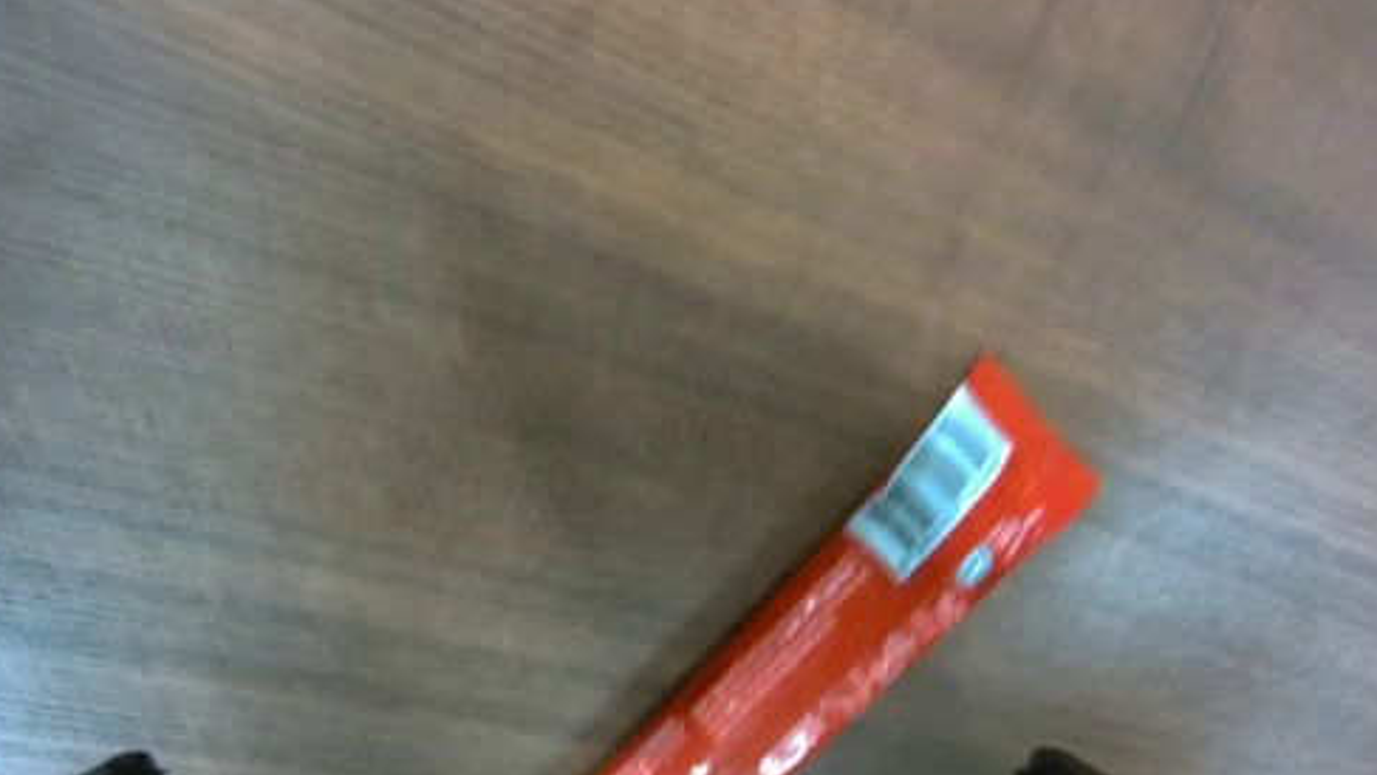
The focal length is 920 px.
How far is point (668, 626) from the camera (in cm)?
16.5
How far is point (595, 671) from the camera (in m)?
0.163
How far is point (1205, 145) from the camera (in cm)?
17.0
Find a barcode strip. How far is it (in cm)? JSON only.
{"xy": [948, 470], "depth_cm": 16.3}
